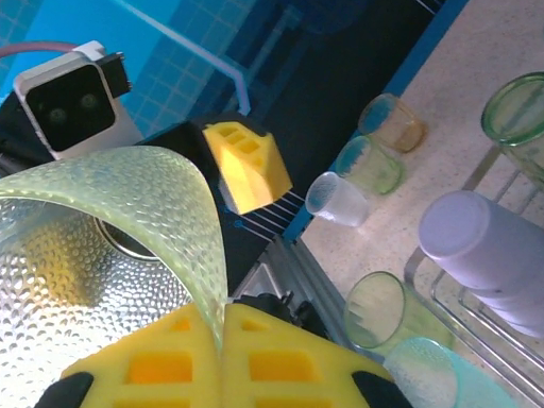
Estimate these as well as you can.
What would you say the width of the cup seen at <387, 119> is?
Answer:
2.5 in
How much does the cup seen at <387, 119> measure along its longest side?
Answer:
3.8 in
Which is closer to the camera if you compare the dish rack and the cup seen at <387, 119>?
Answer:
the dish rack
